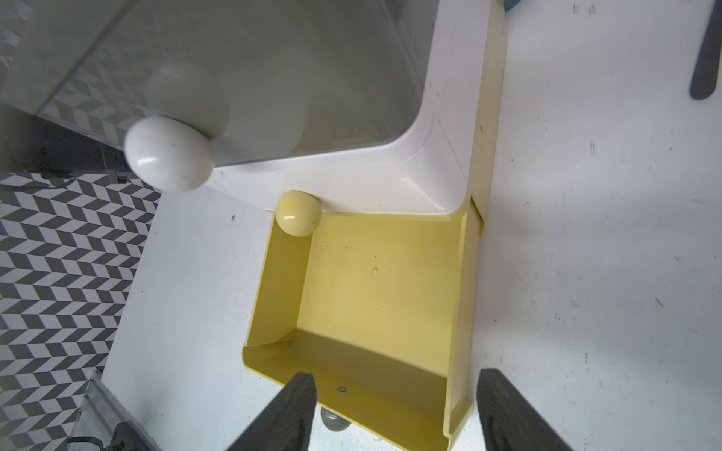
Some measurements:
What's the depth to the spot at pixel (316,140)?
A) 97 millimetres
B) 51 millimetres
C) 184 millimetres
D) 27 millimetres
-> A)
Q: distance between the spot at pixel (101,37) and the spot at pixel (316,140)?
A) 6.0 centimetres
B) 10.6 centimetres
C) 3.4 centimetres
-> A)
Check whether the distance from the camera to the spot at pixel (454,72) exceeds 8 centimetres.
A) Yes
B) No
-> A)
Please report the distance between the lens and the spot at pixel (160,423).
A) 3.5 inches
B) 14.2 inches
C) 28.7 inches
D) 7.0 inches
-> B)
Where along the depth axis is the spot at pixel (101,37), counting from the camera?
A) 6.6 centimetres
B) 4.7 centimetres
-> A)
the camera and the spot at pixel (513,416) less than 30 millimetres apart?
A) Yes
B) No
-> B)
